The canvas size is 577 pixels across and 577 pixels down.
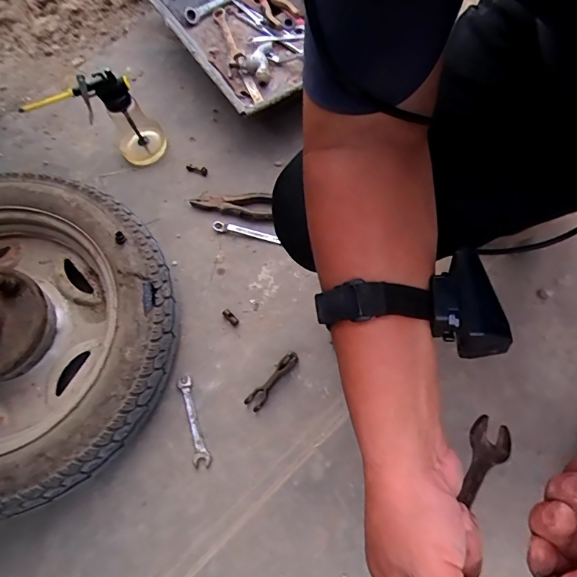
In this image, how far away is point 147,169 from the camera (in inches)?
28.20

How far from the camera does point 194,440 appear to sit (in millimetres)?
547

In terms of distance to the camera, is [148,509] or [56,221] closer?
[148,509]

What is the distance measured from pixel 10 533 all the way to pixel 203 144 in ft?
1.99

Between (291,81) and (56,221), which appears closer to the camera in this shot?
(56,221)

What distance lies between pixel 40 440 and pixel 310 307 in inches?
14.18

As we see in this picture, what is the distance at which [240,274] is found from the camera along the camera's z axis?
2.087 ft

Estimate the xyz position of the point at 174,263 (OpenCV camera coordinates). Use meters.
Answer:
(-0.170, -0.037, 0.639)

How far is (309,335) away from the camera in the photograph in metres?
0.57

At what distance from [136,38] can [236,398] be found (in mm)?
682

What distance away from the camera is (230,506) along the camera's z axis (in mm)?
512

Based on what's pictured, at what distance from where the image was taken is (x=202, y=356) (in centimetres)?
57.6

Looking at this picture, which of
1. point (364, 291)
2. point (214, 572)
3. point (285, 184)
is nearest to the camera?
point (364, 291)

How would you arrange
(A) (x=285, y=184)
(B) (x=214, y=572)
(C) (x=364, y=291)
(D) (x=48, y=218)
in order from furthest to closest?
(D) (x=48, y=218)
(B) (x=214, y=572)
(A) (x=285, y=184)
(C) (x=364, y=291)

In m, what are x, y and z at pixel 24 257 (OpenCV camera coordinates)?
(-0.368, -0.043, 0.597)

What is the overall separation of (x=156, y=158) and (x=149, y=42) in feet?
0.81

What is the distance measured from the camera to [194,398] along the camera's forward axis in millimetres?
549

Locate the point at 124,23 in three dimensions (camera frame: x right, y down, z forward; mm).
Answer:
(-308, -497, 805)

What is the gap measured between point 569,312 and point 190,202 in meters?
0.57

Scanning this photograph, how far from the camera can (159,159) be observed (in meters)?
0.72

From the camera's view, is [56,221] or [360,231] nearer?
[360,231]

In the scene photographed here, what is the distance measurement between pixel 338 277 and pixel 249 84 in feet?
1.90

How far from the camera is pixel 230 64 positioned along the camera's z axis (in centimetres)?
73.8
